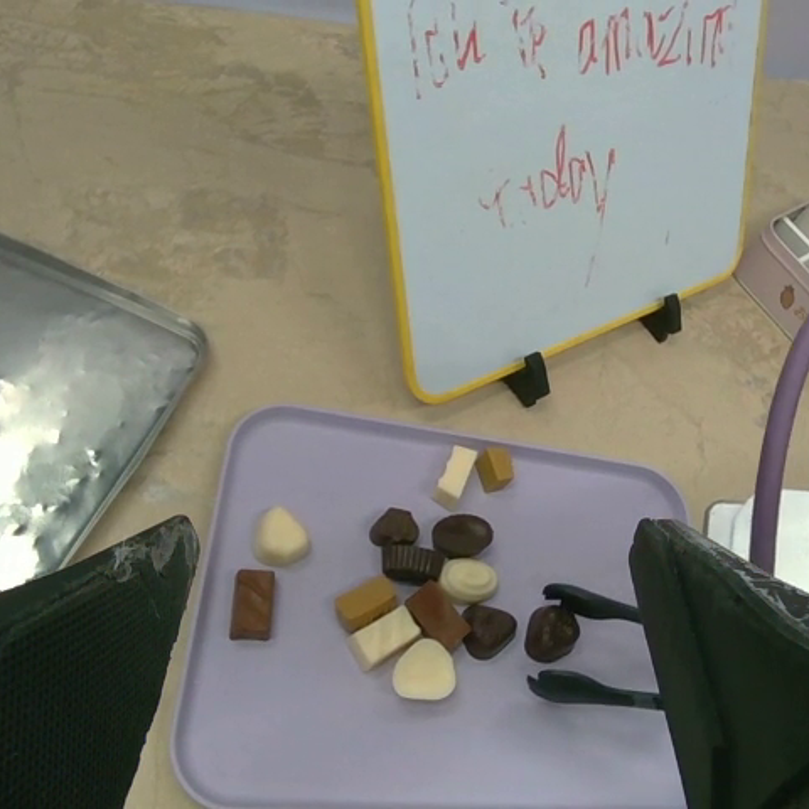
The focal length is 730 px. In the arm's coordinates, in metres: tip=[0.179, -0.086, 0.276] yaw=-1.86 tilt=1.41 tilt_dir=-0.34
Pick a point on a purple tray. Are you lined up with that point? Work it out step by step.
Purple tray: at (300, 733)
Going straight down, the gripper lands at: (291, 733)
Gap right in the image: about 0.005 m
Gap up in the image: about 0.000 m
Image right, in the arm's axes = (cos(yaw), sin(yaw)) = (cos(-1.86), sin(-1.86)) = (-0.285, -0.958)
Image up, in the arm's axes = (-sin(yaw), cos(yaw)) = (0.958, -0.285)
Move = gap right * image right + gap up * image up = 0.005 * (-0.285, -0.958) + 0.000 * (0.958, -0.285) = (-0.001, -0.005) m
Target = tip + move = (0.179, -0.086) + (-0.001, -0.005) = (0.178, -0.091) m
Distance to move = sqrt((-0.001)^2 + (-0.005)^2) = 0.005 m
Lined up (within 0.02 m)? 0.005 < 0.02, so yes
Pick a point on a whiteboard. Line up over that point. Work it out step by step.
Whiteboard: at (563, 110)
Going straight down, the gripper lands at: (291, 733)
Gap right in the image: about 0.104 m
Gap up in the image: about 0.338 m
Image right, in the arm's axes = (cos(yaw), sin(yaw)) = (cos(-1.86), sin(-1.86)) = (-0.285, -0.958)
Image up, in the arm's axes = (-sin(yaw), cos(yaw)) = (0.958, -0.285)
Move = gap right * image right + gap up * image up = 0.104 * (-0.285, -0.958) + 0.338 * (0.958, -0.285) = (0.294, -0.196) m
Target = tip + move = (0.179, -0.086) + (0.294, -0.196) = (0.473, -0.282) m
Distance to move = sqrt(0.294^2 + (-0.196)^2) = 0.353 m
Lined up already (within 0.02 m)? 0.353 >= 0.02, so no
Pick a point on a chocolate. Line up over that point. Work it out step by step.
Chocolate: at (553, 631)
Going straight down, the gripper lands at: (291, 733)
Gap right in the image: about 0.135 m
Gap up in the image: about 0.057 m
Image right, in the arm's axes = (cos(yaw), sin(yaw)) = (cos(-1.86), sin(-1.86)) = (-0.285, -0.958)
Image up, in the arm's axes = (-sin(yaw), cos(yaw)) = (0.958, -0.285)
Move = gap right * image right + gap up * image up = 0.135 * (-0.285, -0.958) + 0.057 * (0.958, -0.285) = (0.016, -0.146) m
Target = tip + move = (0.179, -0.086) + (0.016, -0.146) = (0.195, -0.232) m
Distance to move = sqrt(0.016^2 + (-0.146)^2) = 0.147 m
Lined up already (within 0.02 m)? 0.147 >= 0.02, so no
